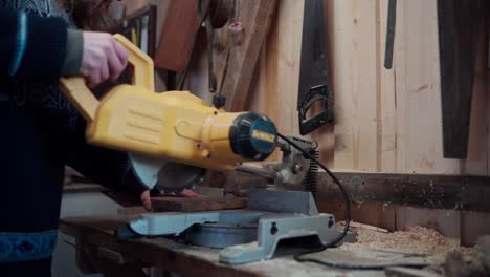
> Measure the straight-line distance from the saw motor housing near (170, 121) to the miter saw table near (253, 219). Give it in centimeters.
Approximately 30.9 centimeters.
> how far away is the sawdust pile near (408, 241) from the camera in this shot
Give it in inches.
Approximately 68.5 inches.
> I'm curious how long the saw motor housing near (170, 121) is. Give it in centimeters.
Approximately 43.4 centimeters.
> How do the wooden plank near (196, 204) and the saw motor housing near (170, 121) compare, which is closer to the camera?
The saw motor housing.
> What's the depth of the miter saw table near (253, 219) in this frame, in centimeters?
Approximately 164.6 centimeters.
